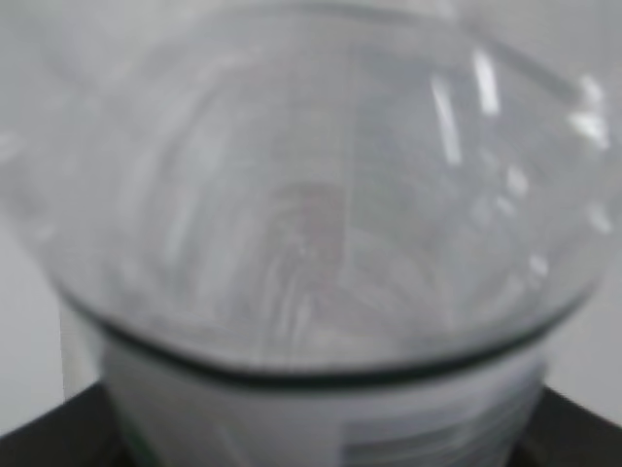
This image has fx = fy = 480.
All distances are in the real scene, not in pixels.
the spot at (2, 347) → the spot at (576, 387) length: 40.6cm
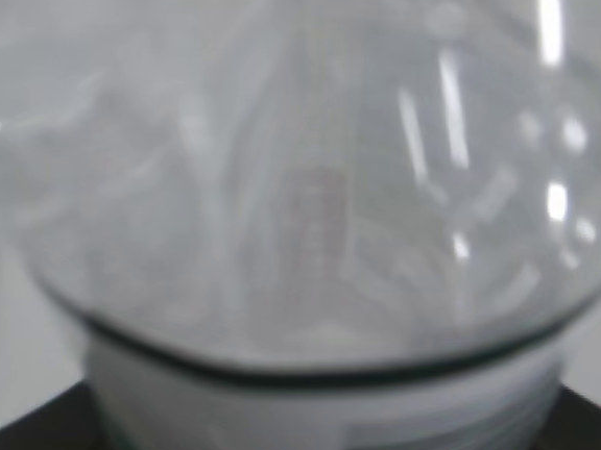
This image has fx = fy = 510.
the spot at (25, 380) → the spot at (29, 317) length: 4.8cm
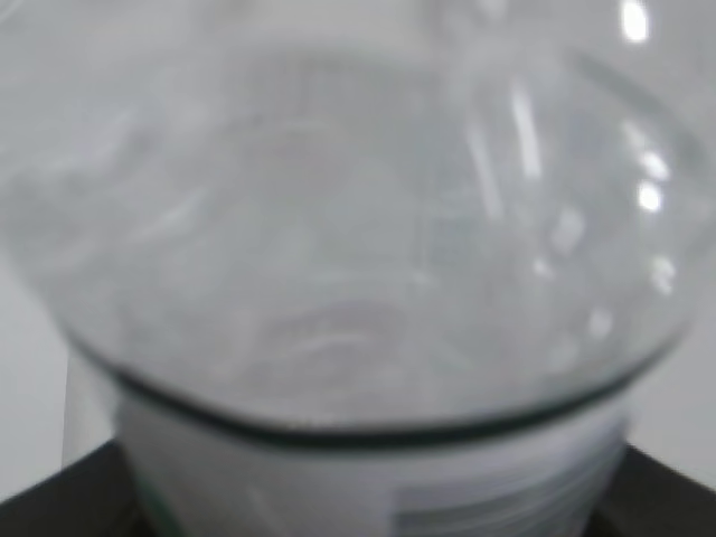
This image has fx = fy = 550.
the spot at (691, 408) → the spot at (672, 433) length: 2.0cm
